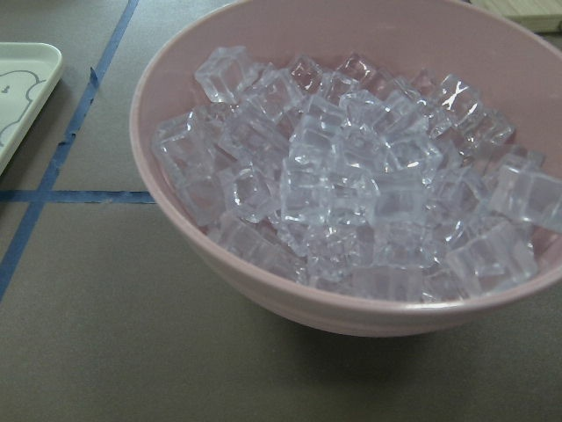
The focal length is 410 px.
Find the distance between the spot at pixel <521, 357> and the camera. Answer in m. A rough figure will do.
0.20
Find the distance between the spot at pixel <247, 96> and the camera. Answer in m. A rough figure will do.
0.22
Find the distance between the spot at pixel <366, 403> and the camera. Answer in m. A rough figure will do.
0.19
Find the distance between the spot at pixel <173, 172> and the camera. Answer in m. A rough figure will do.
0.18
